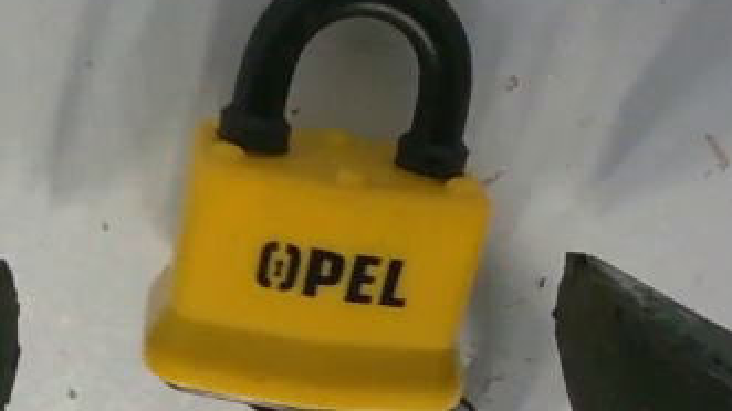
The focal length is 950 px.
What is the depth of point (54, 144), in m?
0.155
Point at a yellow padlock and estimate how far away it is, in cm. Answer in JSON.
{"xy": [312, 290], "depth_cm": 13.3}
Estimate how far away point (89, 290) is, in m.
0.167
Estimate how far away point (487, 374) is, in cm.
17.2
